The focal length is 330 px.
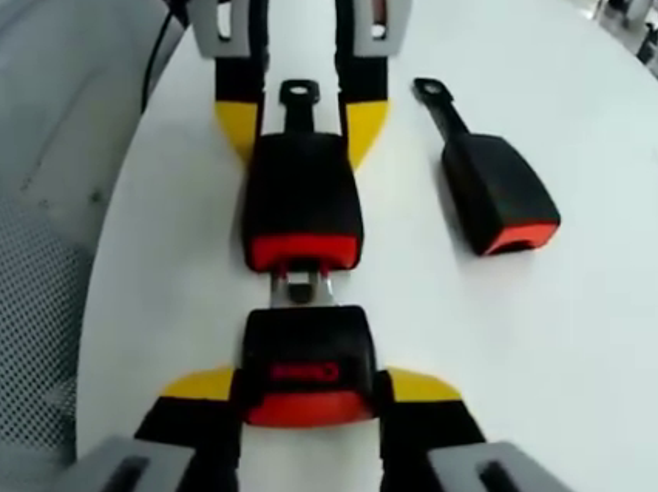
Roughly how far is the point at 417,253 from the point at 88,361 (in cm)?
17.1

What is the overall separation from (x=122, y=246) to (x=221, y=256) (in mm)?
58

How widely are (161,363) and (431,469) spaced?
0.118 m

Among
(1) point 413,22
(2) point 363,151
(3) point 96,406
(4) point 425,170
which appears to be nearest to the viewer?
(3) point 96,406

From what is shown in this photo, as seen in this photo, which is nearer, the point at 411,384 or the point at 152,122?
the point at 411,384

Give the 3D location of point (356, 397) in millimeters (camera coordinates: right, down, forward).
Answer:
(10, 53, 106)

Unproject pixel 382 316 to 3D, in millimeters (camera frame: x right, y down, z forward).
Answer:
(24, 32, 143)

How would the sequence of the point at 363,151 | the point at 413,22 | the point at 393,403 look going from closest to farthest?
the point at 393,403
the point at 363,151
the point at 413,22

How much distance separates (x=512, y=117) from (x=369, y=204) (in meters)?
0.165

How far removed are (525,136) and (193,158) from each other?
0.803 ft

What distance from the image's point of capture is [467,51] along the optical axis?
27.9 centimetres

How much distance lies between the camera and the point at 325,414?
10.5cm

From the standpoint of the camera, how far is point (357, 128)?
150mm

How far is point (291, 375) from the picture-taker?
0.349ft

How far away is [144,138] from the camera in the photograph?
18.8 cm

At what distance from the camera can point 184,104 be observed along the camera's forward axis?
0.206 m

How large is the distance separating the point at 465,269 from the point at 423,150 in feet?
0.269

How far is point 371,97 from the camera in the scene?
13.9 cm

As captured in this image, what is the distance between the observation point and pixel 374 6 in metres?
0.109

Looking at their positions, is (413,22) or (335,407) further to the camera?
(413,22)

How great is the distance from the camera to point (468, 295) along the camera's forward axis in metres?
0.150

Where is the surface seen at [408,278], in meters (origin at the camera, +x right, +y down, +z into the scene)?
(0.038, 0.016, 0.153)

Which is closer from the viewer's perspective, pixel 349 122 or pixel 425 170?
pixel 349 122
